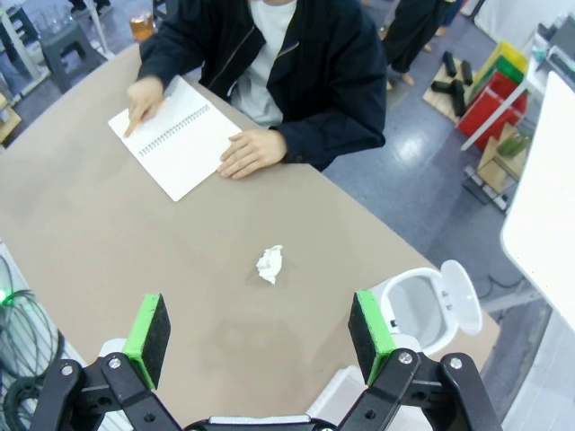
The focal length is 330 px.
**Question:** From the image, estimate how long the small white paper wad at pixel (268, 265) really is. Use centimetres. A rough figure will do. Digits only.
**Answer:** 6

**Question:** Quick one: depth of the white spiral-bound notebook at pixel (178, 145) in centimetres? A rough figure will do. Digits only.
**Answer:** 66

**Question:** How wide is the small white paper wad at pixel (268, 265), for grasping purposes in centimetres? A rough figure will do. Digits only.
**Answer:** 4

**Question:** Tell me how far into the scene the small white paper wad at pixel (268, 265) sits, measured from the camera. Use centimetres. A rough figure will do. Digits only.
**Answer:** 58

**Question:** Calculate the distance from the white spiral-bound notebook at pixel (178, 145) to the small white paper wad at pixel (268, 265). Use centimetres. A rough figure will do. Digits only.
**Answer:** 32

